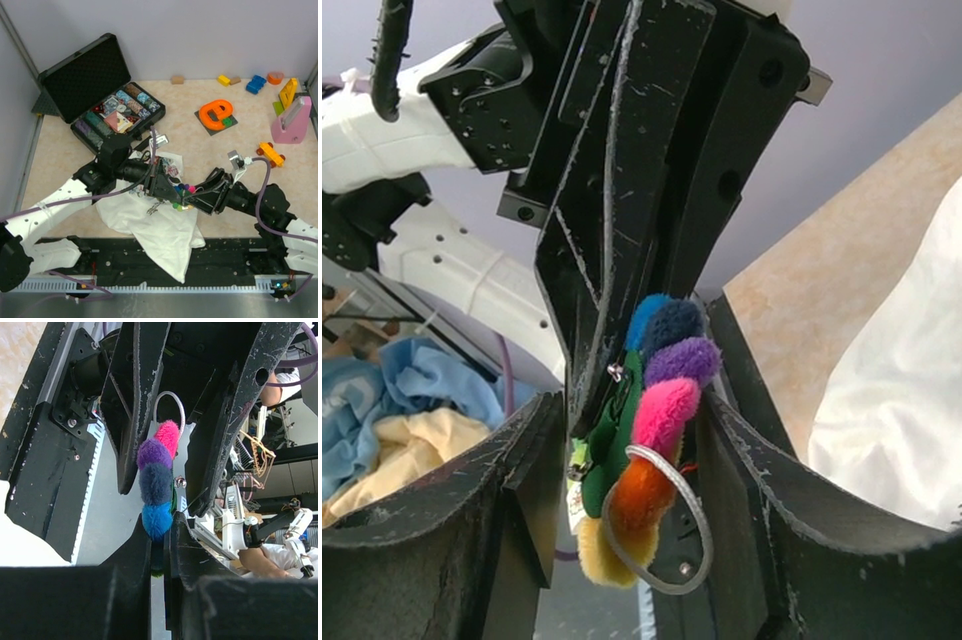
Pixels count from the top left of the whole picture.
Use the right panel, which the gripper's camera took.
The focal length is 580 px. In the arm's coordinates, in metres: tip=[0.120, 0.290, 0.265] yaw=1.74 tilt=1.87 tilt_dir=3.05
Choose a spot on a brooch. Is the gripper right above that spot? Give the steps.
Brooch: pixel (657, 414)
Spot straight below the gripper: (627, 403)
Error right in the picture ≈ 0.017 m
Error up in the picture ≈ -0.029 m
Picture right, in the arm's axes = (cos(yaw), sin(yaw)) = (cos(1.74), sin(1.74)) = (-0.168, 0.986)
Picture up, in the arm's axes = (-sin(yaw), cos(yaw)) = (-0.986, -0.168)
Move = error right × picture right + error up × picture up = 0.017 × (-0.168, 0.986) + (-0.029) × (-0.986, -0.168) = (0.026, 0.022) m
New position = tip + move = (0.120, 0.290) + (0.026, 0.022) = (0.146, 0.312) m
Distance to move = √(0.026² + 0.022²) = 0.034 m
Lined up (within 0.02 m)? 0.034 ≥ 0.02, so no
